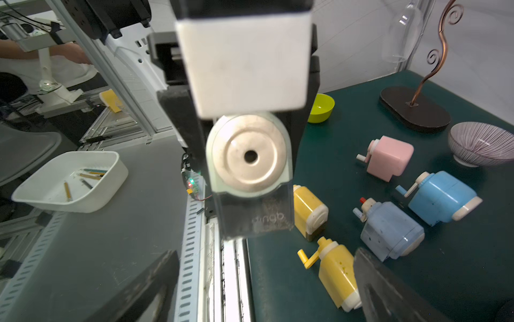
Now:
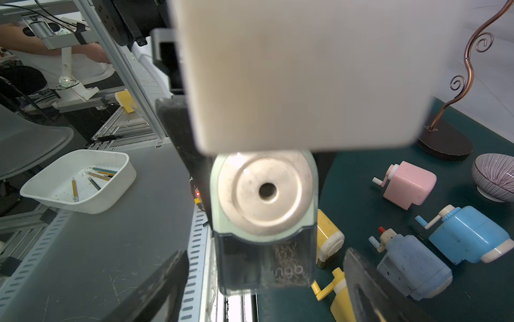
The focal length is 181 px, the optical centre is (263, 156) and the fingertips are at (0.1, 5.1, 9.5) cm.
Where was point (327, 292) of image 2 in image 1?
[313, 260]
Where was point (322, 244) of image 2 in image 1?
[307, 217]
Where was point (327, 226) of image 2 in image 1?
[311, 201]
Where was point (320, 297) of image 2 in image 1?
[307, 266]
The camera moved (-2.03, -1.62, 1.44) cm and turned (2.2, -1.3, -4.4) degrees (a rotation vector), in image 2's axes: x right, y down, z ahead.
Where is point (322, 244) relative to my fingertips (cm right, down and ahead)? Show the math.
Match in image 1: (307, 217)
Lens distortion: small
Without the rotation = (307, 217) rotated by (-2.2, 1.3, 4.4) degrees = (307, 229)
Disparity in x = 307 - 322 = -15 px
Pixels from centre = 307 - 263 = 44 px
Depth = (focal length × move right - pixels from centre × move ahead) / disparity = (181 × (-2.03) - 44 × 1.44) / (-15) = (-367.43 - 63.36) / (-15) = -430.79 / (-15) = 28.7 cm
Right of the camera ≈ 9.3 cm
Down from the camera ≈ 13.0 cm
From the fingertips = (right, down, depth) - fingertips = (9.3, 13.0, 28.7) - (0.1, 5.1, 9.5) = (9.2, 7.9, 19.2) cm
Would closing now pinch that exact spot? no
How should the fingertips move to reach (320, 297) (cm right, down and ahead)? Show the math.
Match in image 1: (307, 266)
Lens distortion: small, but non-square pixels can throw off triangulation
Depth by eye ≈ 28.1 cm
Right of the camera ≈ 8.8 cm
Down from the camera ≈ 20.5 cm
From the fingertips = (right, down, depth) - fingertips = (8.8, 20.5, 28.1) - (0.1, 5.1, 9.5) = (8.7, 15.4, 18.6) cm
Would closing now pinch that exact spot? no
